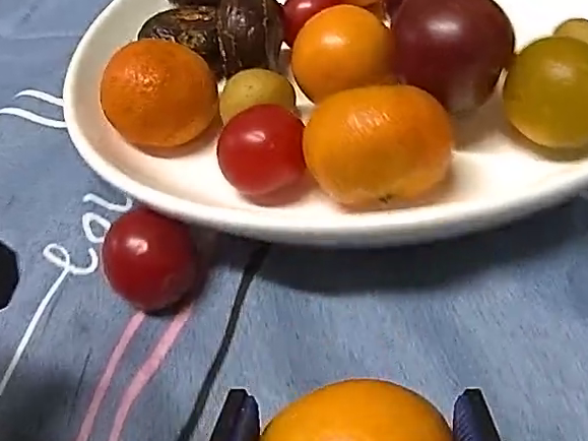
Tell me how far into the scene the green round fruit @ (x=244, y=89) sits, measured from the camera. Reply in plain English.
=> Estimated at 209 millimetres.
